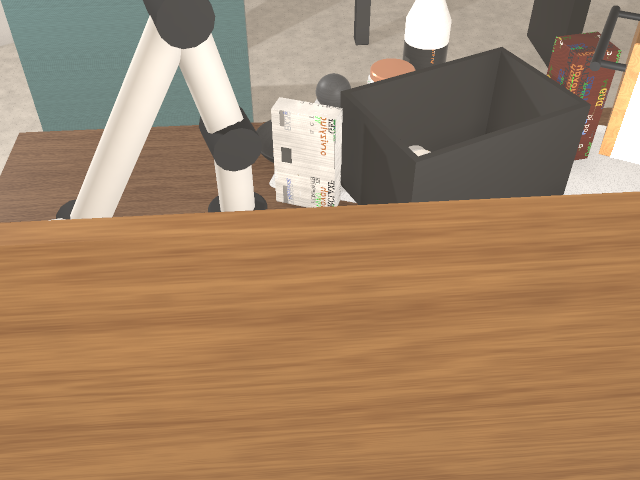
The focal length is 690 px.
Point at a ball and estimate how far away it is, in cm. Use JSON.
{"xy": [331, 89], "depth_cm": 124.2}
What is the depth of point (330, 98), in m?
1.248
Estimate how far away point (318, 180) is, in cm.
103.7
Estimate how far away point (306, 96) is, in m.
2.999
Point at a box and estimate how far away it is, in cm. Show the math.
Pixel: (307, 152)
Endpoints: (273, 151), (341, 153)
Size in pixels = √((341 − 273)² + (153 − 151)²) = 68 px
True size ≈ 10.3 cm
Distance = focal length × true size ÷ size in pixels = 690 × 10.3 ÷ 68 = 104.5 cm
